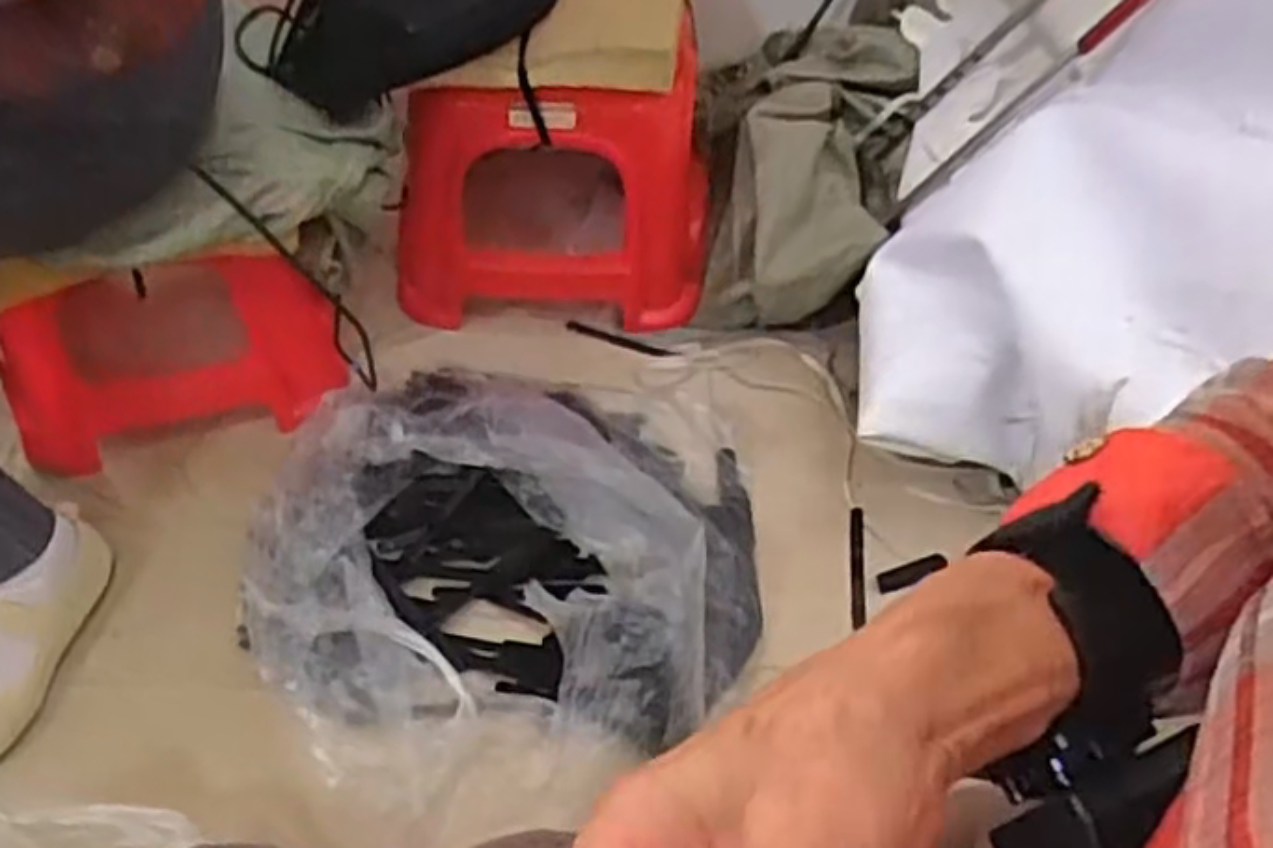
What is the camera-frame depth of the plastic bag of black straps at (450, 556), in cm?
89.9
